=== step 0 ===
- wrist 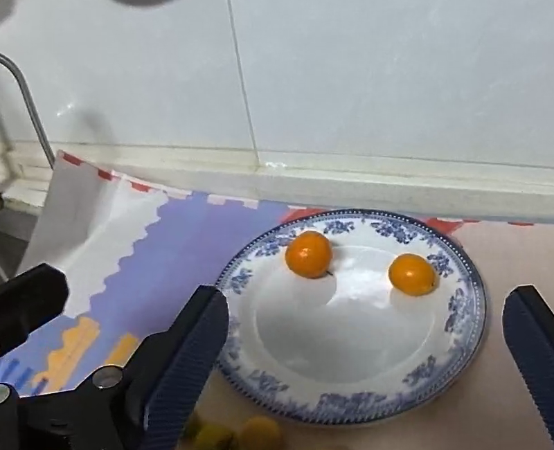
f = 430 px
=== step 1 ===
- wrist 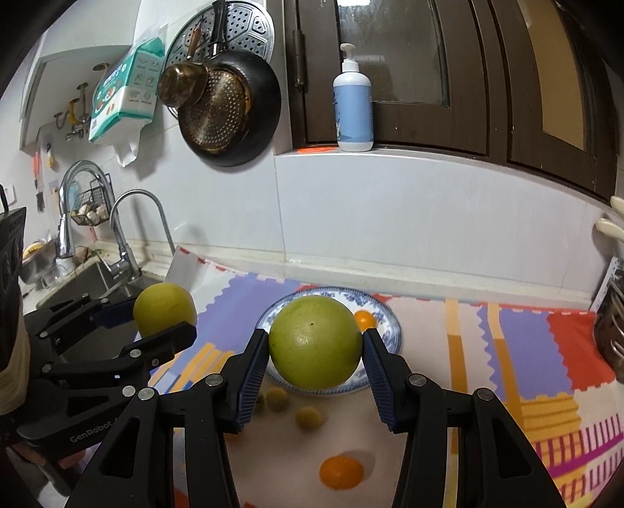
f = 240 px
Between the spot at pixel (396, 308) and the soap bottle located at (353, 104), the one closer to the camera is the soap bottle located at (353, 104).
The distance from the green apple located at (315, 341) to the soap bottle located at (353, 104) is 0.340 meters.
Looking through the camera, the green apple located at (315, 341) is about 0.103 meters away.
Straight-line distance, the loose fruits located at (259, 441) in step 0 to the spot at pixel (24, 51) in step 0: 0.551 meters.
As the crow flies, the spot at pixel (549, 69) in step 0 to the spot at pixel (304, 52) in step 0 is 0.210 meters.
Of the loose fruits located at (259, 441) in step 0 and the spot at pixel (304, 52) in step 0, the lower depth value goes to the loose fruits located at (259, 441) in step 0.
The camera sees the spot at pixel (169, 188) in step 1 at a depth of 0.480 meters.
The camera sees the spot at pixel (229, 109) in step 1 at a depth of 0.302 meters.
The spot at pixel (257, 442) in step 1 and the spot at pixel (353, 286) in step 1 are 0.305 meters apart.
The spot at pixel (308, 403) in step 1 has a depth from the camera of 0.256 meters.
